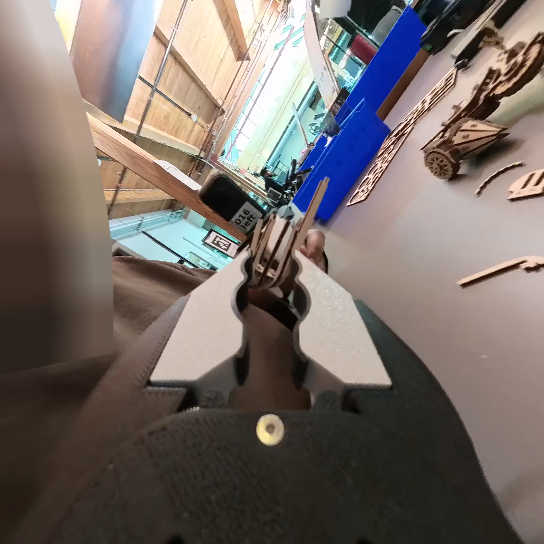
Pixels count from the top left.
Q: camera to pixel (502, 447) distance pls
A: Looking through the camera, pixel (502, 447) is about 10.4 cm away.
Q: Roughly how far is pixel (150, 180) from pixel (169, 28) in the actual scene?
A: The straight-line distance between pixel (150, 180) and pixel (169, 28) is 273.9 cm.
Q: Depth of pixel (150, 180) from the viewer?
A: The image puts pixel (150, 180) at a depth of 194.9 cm.
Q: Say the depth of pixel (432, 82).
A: Pixel (432, 82) sits 49.0 cm from the camera.
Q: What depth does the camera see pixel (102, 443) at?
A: The range from the camera to pixel (102, 443) is 5.1 cm.
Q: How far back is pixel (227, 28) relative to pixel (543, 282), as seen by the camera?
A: With pixel (543, 282) set to zero depth, pixel (227, 28) sits at 420.4 cm.
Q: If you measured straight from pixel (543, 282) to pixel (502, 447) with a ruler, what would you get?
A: A straight line from pixel (543, 282) to pixel (502, 447) would be 8.9 cm long.
